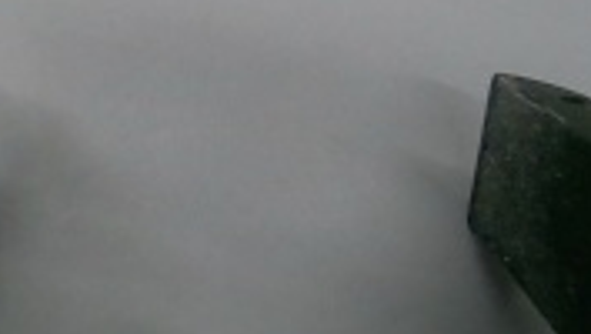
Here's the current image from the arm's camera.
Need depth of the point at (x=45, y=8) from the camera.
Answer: About 11.3 centimeters
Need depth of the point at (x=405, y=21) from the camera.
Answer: About 12.3 centimeters
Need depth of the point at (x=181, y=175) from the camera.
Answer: About 10.6 centimeters
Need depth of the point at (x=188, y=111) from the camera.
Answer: About 11.0 centimeters
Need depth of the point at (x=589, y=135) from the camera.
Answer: About 7.9 centimeters
